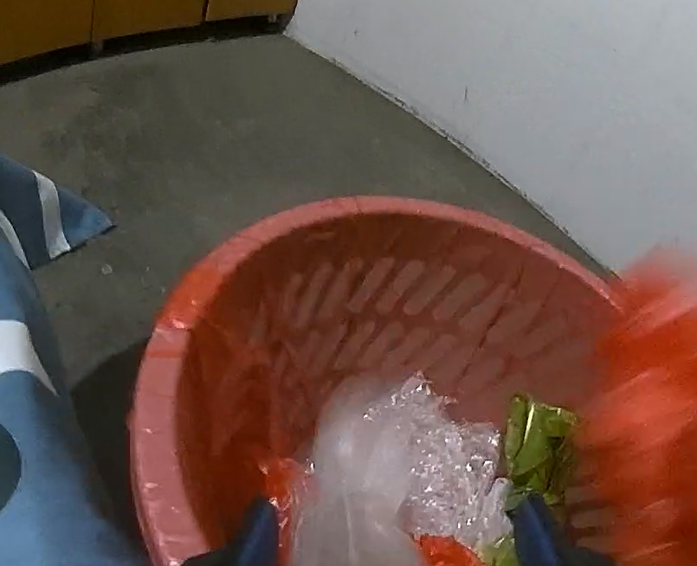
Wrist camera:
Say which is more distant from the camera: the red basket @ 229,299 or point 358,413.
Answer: Point 358,413.
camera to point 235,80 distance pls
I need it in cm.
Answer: 143.0 centimetres.
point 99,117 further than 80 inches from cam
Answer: No.
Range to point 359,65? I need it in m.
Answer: 1.610 metres.
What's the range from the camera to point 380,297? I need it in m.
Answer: 0.304 metres.
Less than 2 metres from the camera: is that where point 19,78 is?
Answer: Yes.
